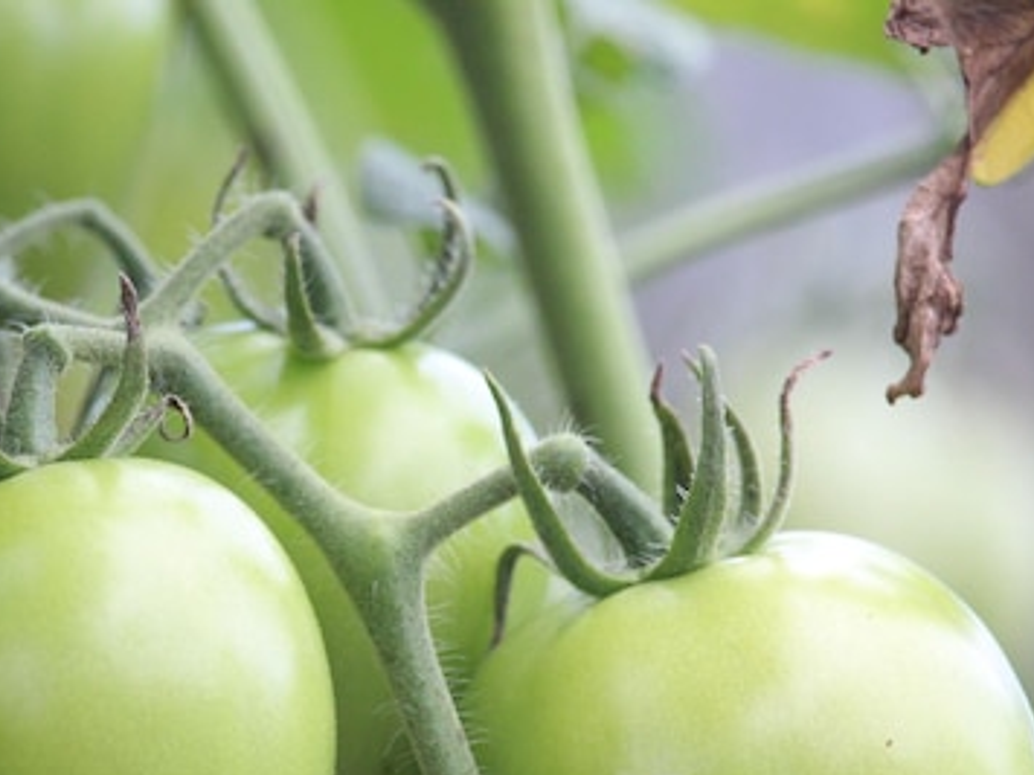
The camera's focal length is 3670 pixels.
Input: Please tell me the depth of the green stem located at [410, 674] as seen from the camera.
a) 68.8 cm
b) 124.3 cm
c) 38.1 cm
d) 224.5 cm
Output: c)
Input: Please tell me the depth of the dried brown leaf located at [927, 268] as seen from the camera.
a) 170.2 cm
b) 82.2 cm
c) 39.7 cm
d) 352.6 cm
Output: c)
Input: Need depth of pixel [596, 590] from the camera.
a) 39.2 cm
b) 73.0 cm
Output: a)
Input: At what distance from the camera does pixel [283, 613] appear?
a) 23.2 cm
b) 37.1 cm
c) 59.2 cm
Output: b)
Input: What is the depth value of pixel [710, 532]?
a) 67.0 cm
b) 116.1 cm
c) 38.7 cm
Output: c)
